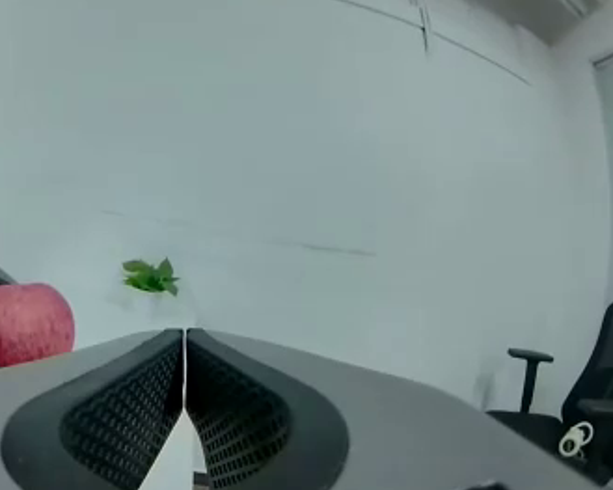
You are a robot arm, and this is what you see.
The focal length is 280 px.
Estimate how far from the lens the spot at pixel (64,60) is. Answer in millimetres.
About 635 mm.
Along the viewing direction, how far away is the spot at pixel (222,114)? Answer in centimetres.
Depth: 89.5 cm.
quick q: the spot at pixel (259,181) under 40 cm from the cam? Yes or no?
no
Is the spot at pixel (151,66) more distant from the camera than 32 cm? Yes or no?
yes
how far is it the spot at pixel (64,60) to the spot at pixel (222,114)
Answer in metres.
It's about 0.682 m.
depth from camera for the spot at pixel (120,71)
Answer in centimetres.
It's about 73.2 cm away.
